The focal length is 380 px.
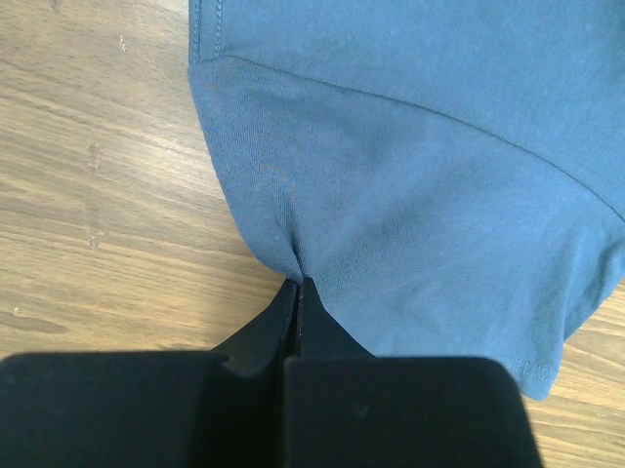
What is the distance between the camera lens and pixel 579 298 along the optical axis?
7.97 inches

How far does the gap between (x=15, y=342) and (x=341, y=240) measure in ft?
0.610

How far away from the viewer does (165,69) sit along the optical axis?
0.152 m

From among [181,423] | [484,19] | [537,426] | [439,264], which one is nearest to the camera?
[181,423]

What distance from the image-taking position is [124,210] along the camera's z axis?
176 mm

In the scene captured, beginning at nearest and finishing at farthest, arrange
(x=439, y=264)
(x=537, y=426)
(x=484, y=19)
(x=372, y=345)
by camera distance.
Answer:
1. (x=484, y=19)
2. (x=439, y=264)
3. (x=372, y=345)
4. (x=537, y=426)

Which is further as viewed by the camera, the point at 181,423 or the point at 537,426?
the point at 537,426

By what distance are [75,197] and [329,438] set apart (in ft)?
0.604

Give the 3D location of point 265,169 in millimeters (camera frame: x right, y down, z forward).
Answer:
(-22, -30, 165)

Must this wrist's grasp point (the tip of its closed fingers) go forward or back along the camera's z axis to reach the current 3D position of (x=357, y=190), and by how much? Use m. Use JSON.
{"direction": "forward", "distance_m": 0.021}

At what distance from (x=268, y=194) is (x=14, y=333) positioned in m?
0.161

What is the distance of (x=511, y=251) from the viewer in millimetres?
187

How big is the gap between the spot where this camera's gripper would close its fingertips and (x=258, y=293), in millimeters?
56

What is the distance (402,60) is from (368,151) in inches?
1.50

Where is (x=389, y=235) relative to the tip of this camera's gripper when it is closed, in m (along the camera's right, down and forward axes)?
(0.040, -0.018, 0.028)

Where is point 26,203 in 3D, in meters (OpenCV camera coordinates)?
(-0.132, -0.017, 0.173)

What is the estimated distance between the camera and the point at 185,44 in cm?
14.9

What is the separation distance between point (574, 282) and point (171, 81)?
21.7cm

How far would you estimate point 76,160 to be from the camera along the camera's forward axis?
16.6cm

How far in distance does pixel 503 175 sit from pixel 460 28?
0.213 ft

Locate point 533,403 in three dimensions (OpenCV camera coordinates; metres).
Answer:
(0.141, 0.106, 0.244)

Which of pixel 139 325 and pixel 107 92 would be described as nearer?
pixel 107 92

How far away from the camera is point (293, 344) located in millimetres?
90

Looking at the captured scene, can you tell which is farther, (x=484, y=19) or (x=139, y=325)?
(x=139, y=325)

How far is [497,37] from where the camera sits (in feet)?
0.497

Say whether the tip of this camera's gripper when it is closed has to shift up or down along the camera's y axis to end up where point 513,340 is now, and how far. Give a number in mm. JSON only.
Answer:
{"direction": "down", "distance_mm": 40}

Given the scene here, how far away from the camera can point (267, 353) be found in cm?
7.7
